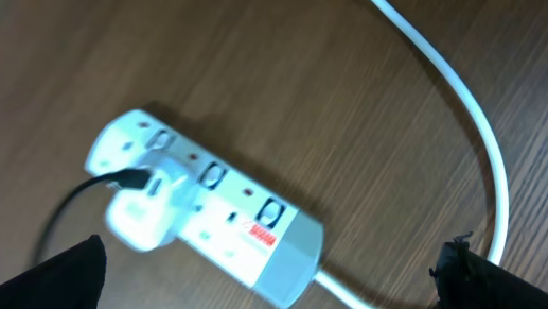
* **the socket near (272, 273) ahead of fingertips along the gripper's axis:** 0.11 m.
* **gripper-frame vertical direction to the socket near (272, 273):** Down.
